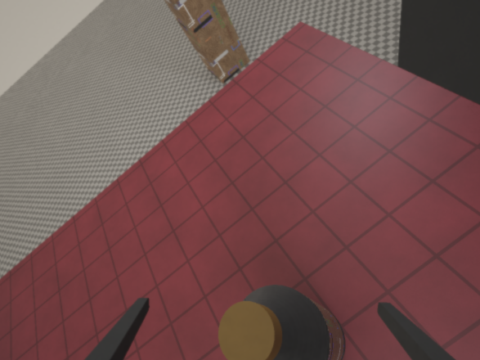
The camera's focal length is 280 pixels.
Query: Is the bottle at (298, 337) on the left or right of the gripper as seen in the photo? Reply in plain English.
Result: The answer is right.
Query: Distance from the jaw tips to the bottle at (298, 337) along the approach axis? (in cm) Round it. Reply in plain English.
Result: It's 3 cm.
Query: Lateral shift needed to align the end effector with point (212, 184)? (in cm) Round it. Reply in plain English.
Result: Just about 5 cm to the left.
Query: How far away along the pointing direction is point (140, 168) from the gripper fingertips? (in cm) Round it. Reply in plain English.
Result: I'd say 37 cm.
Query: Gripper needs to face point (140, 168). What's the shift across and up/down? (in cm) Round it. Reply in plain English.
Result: 18 cm to the left and 2 cm up, roughly.
